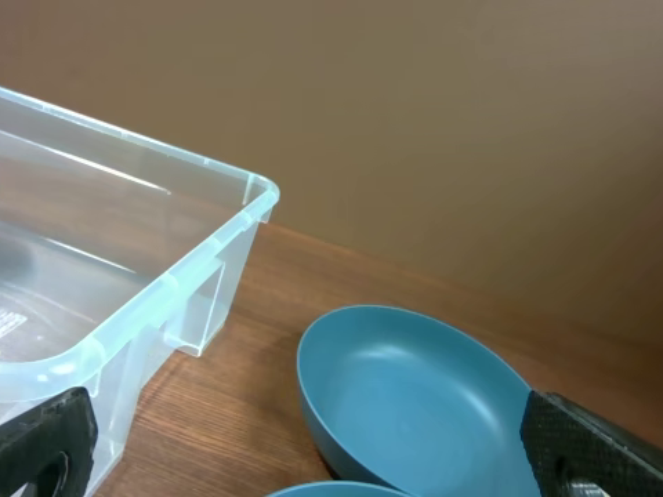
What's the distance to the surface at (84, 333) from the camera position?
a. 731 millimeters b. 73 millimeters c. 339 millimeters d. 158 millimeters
c. 339 millimeters
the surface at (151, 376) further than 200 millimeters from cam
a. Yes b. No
a. Yes
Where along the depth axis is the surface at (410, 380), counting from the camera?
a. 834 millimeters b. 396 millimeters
b. 396 millimeters
